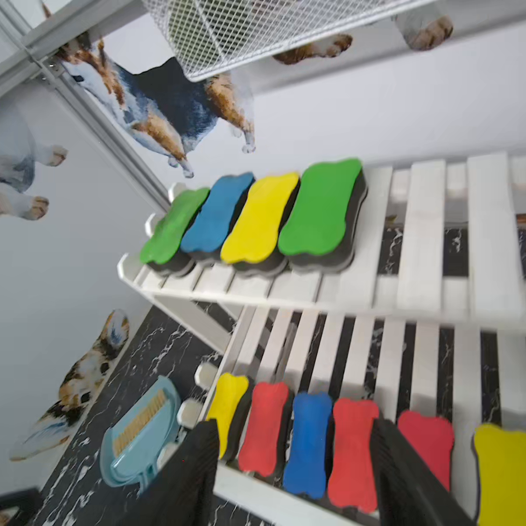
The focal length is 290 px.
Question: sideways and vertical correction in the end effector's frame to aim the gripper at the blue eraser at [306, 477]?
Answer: right 0.7cm; down 14.9cm

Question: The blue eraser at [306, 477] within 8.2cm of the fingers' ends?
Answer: no

